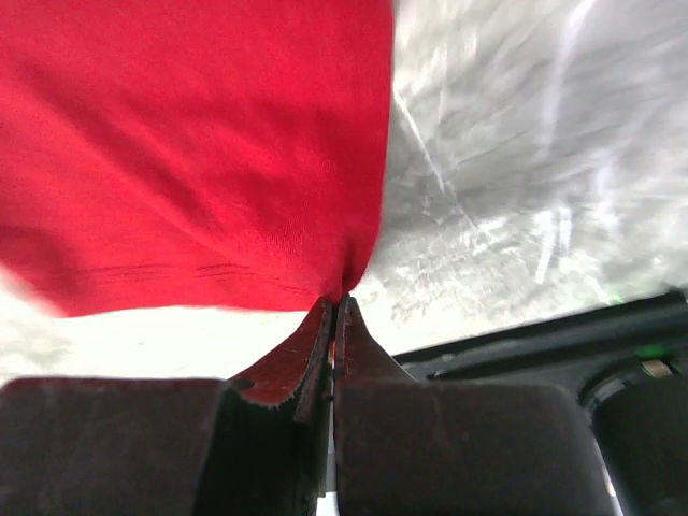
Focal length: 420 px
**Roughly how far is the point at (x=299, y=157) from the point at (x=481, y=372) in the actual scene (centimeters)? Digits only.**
13.7

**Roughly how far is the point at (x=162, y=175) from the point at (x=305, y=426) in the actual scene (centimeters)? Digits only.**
12.5

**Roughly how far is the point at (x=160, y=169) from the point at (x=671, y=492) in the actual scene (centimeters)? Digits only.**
21.3

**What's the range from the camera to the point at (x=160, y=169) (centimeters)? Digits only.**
15.4

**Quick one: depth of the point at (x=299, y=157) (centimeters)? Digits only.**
14.5

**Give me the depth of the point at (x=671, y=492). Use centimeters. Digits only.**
14.5

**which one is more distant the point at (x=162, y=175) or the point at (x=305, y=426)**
point at (x=162, y=175)

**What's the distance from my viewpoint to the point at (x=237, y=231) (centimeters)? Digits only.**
16.4

